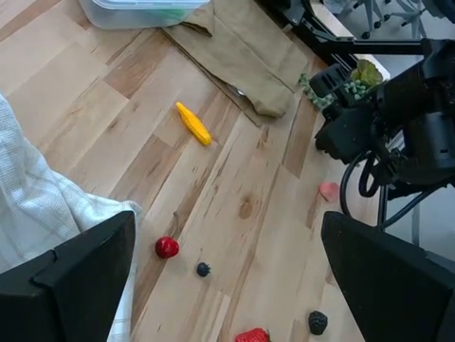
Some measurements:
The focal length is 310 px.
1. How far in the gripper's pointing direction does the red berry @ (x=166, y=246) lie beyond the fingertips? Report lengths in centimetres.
17.0
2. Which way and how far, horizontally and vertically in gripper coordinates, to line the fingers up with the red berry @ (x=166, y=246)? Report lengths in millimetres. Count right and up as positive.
[-52, -120]
